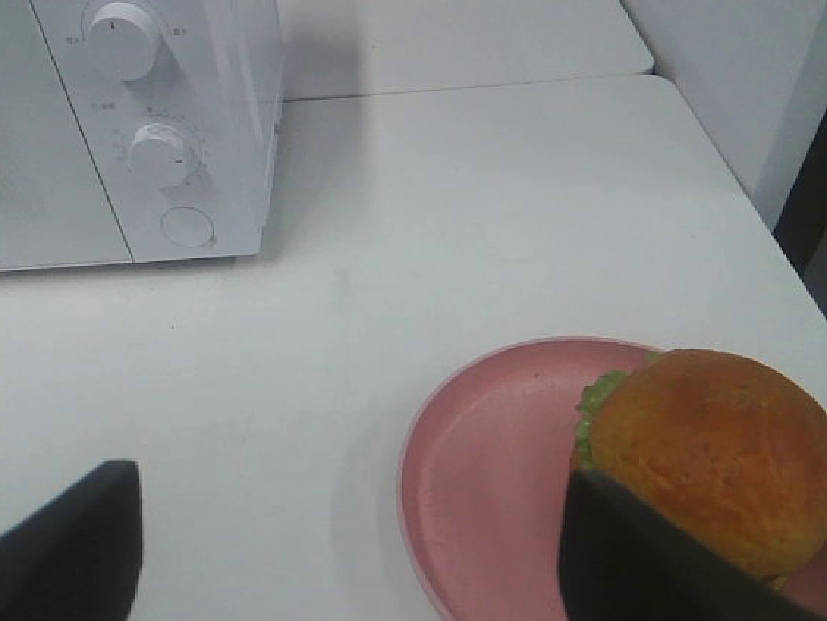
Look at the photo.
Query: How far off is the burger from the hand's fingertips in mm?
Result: 215mm
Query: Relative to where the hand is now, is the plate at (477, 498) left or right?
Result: right
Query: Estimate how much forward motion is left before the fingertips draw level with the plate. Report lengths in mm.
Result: 231mm
